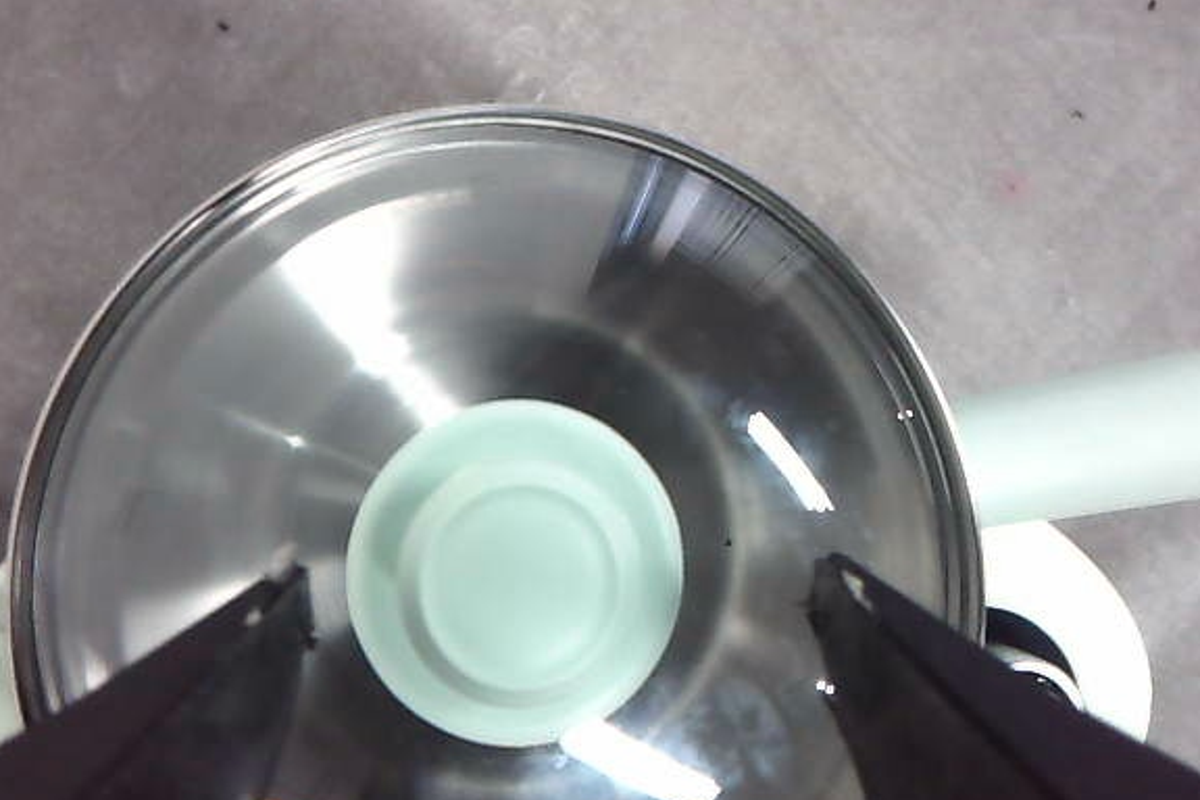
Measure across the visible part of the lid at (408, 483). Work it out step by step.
Actual span ~ 15.8 cm
Opposite edges: (23, 486), (960, 481)
Apparent span = sqrt((960 - 23)**2 + (486 - 481)**2) = 937 px
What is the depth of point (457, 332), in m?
0.166
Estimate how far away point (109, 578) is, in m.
0.159
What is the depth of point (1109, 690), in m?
0.248
